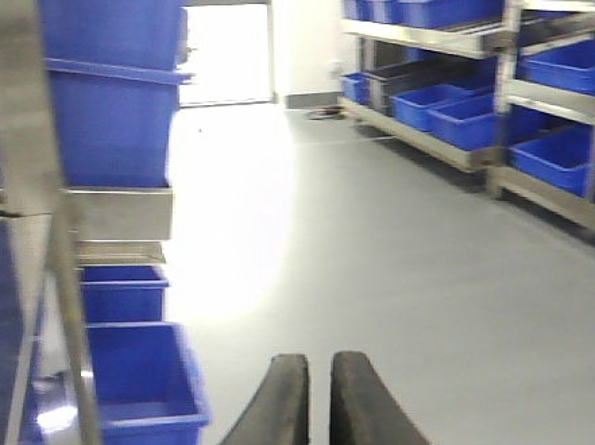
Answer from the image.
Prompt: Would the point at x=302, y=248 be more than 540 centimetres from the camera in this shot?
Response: No.

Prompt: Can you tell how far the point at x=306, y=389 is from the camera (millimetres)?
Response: Somewhere near 102 millimetres.

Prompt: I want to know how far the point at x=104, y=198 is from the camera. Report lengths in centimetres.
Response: Estimated at 84.9 centimetres.

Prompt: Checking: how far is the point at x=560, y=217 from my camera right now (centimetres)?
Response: Somewhere near 303.4 centimetres.

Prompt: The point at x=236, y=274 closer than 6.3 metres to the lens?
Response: Yes.

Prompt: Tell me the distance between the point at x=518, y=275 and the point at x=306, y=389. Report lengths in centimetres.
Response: It's about 251.5 centimetres.

